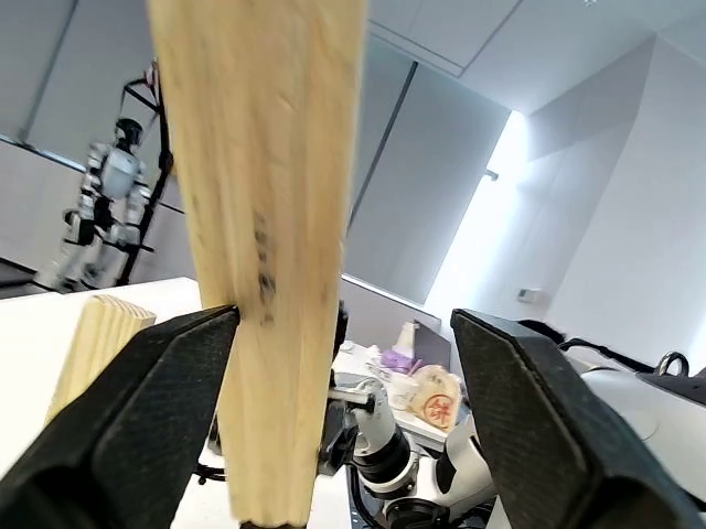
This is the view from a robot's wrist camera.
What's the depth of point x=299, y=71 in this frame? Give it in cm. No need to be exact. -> roughly 8 centimetres
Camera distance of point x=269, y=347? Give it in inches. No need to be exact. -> roughly 4 inches
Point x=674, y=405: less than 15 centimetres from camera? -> no
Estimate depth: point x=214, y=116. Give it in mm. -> roughly 83 millimetres
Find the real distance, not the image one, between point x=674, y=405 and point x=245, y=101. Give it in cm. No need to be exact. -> roughly 26 centimetres
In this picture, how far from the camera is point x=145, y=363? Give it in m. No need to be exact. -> roughly 0.06 metres
